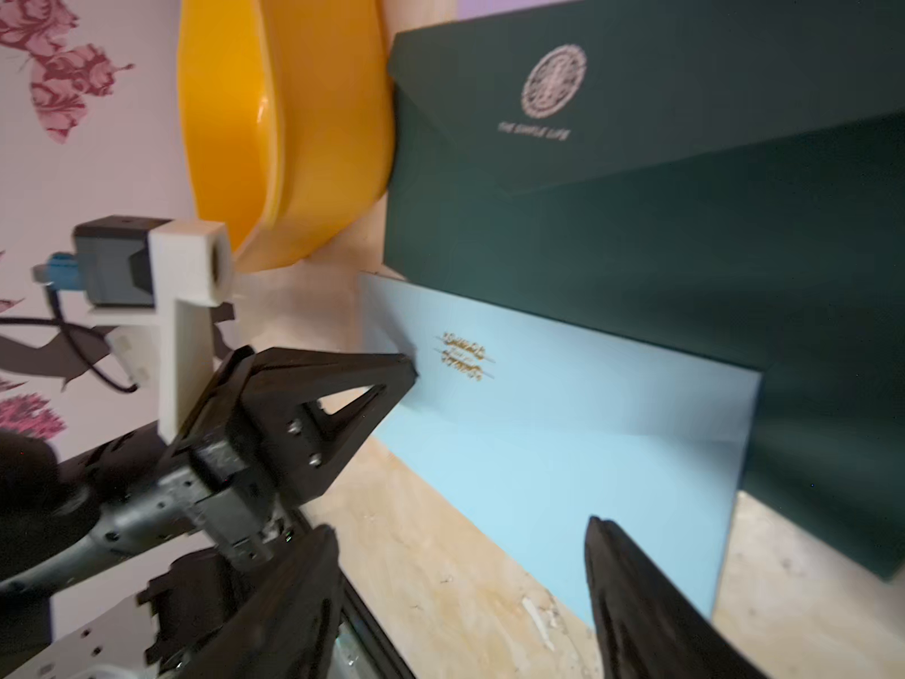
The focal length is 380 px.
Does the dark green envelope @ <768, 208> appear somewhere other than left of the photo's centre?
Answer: Yes.
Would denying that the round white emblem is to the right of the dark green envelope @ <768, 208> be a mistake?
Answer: No.
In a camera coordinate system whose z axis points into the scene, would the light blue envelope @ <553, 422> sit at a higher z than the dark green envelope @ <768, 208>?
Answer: Yes.
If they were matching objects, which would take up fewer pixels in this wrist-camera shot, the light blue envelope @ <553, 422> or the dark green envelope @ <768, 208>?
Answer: The light blue envelope.
